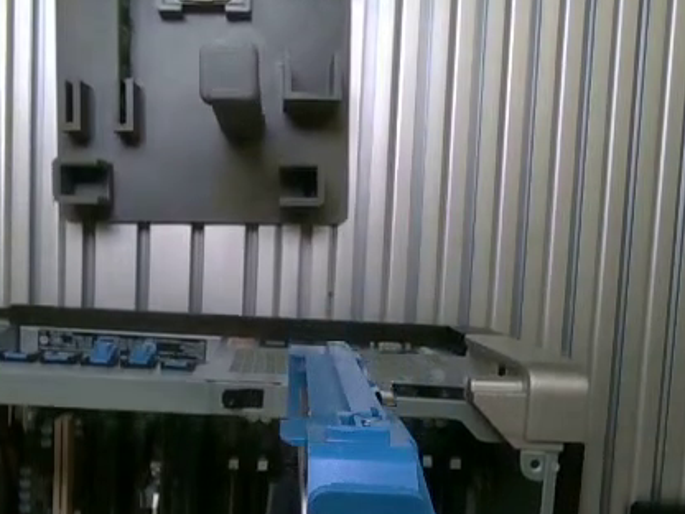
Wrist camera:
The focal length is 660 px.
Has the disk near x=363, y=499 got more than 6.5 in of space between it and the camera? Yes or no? No.
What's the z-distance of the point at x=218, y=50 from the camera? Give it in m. ~0.333 m.
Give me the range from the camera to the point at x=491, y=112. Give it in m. ~0.496 m.
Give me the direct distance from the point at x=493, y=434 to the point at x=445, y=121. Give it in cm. ~24.6 cm.
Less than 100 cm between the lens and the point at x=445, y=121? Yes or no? Yes.
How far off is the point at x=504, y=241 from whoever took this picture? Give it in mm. ~494 mm.
